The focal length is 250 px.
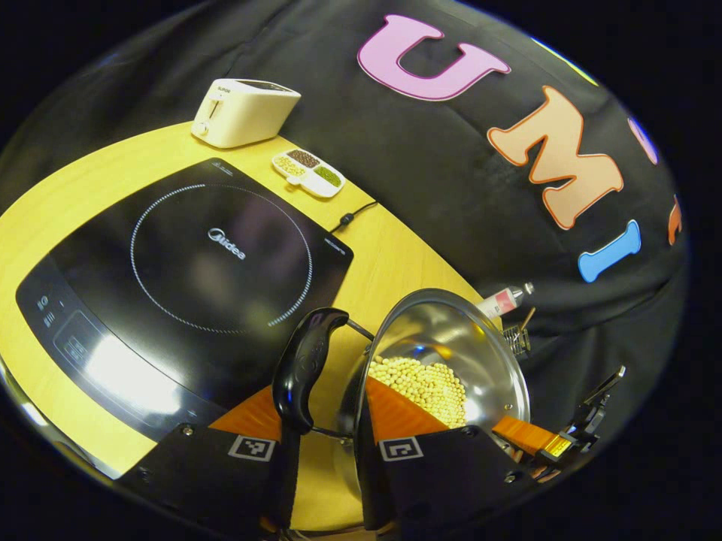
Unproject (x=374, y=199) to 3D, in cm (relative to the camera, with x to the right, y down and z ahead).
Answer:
(3.8, -19.9, 57.0)

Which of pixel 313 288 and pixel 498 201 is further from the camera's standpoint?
pixel 498 201

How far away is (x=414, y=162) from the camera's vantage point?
0.48 meters

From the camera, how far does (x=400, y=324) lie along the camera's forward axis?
206mm

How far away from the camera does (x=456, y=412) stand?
0.699ft

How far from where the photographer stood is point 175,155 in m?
0.27

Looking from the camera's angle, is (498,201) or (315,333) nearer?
(315,333)

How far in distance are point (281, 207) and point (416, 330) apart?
231 millimetres

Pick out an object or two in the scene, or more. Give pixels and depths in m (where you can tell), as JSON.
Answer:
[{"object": "divided dish", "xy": [308, 170], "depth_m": 0.455}, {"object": "white appliance", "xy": [243, 113], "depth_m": 0.287}, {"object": "steel pot", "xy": [450, 346], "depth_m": 0.247}, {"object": "cable", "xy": [350, 216]}, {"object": "black induction cooktop", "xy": [186, 277], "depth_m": 0.163}]

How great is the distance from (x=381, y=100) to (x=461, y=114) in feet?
0.57

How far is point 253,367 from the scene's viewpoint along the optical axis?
16.3 centimetres

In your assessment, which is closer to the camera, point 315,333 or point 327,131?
point 315,333

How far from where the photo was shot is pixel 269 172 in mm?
396

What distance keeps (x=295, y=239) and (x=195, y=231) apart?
0.12m

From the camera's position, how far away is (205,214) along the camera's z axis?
207mm

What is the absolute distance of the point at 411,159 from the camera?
478 mm

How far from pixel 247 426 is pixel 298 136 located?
63.0 cm

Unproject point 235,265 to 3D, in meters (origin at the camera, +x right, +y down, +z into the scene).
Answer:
(-0.116, -0.006, 0.202)
